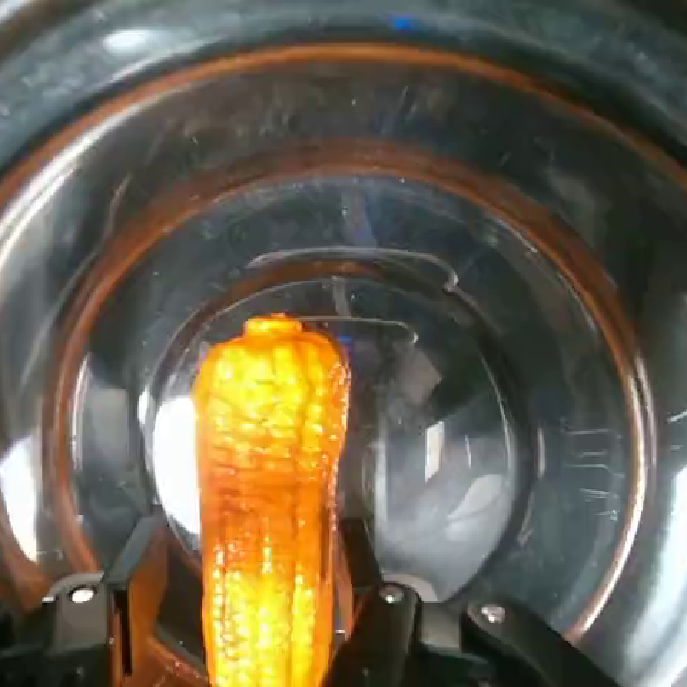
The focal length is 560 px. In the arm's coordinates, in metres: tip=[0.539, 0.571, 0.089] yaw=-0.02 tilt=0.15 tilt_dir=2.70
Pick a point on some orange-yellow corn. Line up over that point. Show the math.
Orange-yellow corn: at (268, 485)
Spot straight below the gripper: (253, 539)
Offset right in the picture ≈ 0.006 m
Offset up in the picture ≈ 0.018 m
Picture right, in the arm's axes = (cos(yaw), sin(yaw)) = (cos(-0.02), sin(-0.02)) = (1.000, -0.020)
Picture up, in the arm's axes = (-sin(yaw), cos(yaw)) = (0.020, 1.000)
Move = offset right * picture right + offset up * picture up = 0.006 * (1.000, -0.020) + 0.018 * (0.020, 1.000) = (0.006, 0.018) m
Target = tip + move = (0.539, 0.571) + (0.006, 0.018) = (0.545, 0.589) m
Length of the move = sqrt(0.006^2 + 0.018^2) = 0.019 m
Lined up before the move (within 0.02 m)? 0.019 < 0.02, so yes
